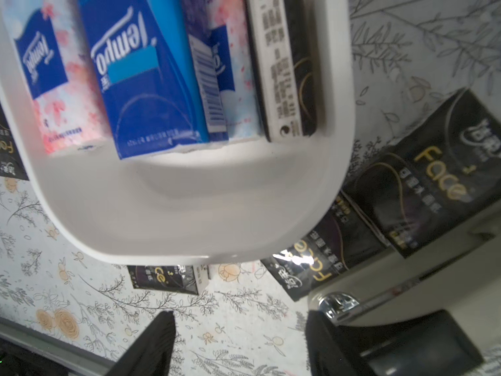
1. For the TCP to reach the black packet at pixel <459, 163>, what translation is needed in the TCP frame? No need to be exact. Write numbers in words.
right nine centimetres, up six centimetres, forward three centimetres
